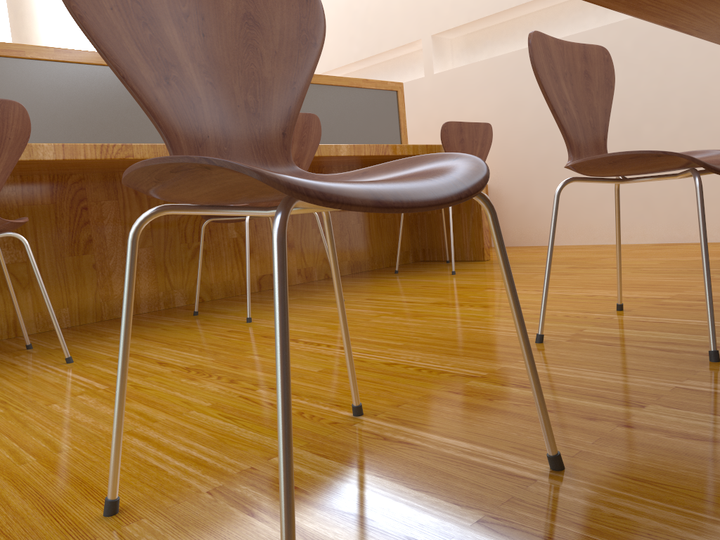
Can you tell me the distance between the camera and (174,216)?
2.57 meters

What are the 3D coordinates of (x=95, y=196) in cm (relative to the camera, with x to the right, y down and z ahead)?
(-99, -28, 235)

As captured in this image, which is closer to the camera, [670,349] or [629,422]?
[629,422]

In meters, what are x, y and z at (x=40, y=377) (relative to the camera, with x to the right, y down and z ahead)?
(-0.77, 0.26, 1.51)

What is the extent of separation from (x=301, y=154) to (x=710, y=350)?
1.46m

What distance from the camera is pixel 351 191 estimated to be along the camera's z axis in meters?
0.55

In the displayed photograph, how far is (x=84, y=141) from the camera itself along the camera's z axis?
7.76 ft

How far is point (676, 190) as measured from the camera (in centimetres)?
327

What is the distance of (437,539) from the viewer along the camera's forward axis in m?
0.63

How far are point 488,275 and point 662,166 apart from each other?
146 cm

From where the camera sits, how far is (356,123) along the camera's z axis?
3.32 meters

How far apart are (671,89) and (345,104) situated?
66.4 inches

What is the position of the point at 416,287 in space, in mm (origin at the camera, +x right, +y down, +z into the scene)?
(226, 72, 2495)

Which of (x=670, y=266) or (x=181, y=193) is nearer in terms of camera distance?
(x=181, y=193)

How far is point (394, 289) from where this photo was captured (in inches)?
98.9

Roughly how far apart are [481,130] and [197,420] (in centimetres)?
225

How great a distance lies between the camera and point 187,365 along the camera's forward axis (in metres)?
1.50

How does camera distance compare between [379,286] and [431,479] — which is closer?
[431,479]

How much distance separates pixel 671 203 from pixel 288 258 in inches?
80.0

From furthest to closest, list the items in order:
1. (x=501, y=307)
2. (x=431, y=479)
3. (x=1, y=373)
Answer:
(x=501, y=307) > (x=1, y=373) > (x=431, y=479)

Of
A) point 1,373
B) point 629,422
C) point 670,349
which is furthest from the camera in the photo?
point 1,373

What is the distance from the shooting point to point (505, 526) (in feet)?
2.10

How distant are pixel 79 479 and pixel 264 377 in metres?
0.49
